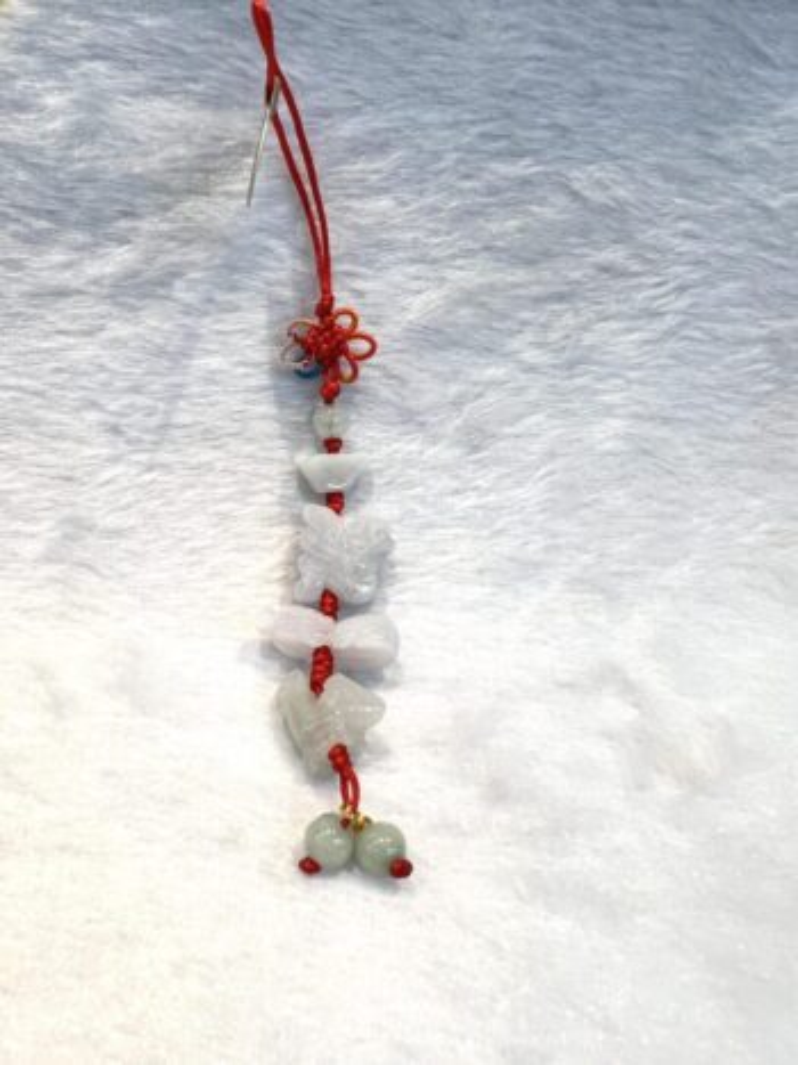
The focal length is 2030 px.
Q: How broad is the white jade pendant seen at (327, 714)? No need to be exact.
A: 0.02 metres
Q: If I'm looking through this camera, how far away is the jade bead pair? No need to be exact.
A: 0.35 metres
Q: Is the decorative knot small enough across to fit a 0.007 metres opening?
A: no
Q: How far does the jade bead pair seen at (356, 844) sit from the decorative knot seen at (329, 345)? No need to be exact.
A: 0.10 metres
